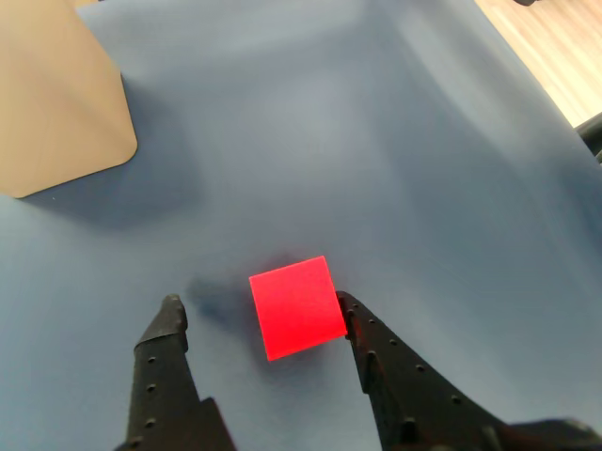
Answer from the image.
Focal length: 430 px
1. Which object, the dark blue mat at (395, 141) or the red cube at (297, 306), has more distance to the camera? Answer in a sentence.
The dark blue mat is farther.
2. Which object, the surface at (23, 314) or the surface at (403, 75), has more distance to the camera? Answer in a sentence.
The surface at (403, 75) is farther.
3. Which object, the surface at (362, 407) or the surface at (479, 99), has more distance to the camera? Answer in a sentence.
The surface at (479, 99) is farther.
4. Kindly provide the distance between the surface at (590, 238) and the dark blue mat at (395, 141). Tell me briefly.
About 114 mm apart.
